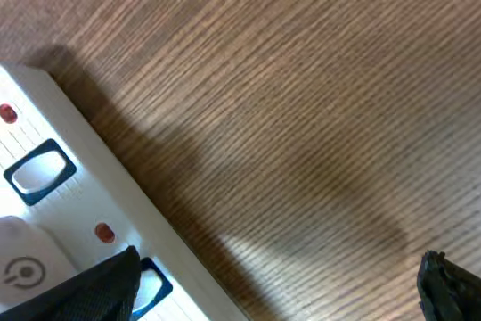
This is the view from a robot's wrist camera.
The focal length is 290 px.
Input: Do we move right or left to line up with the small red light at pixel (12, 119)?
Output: left
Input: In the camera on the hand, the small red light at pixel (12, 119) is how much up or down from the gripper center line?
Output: 4.2 cm up
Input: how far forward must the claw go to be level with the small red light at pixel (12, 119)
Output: 2.6 cm
